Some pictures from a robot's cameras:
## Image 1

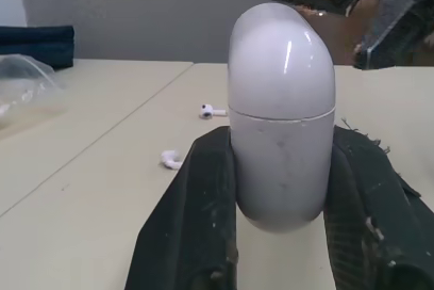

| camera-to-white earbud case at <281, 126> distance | 0.07 meters |
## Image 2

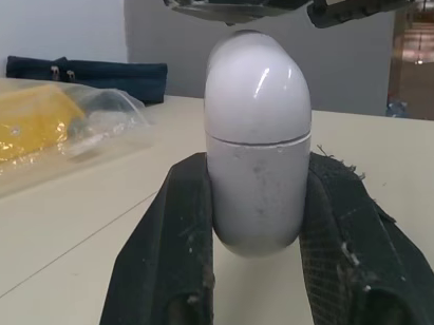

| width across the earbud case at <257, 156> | 0.02 meters |
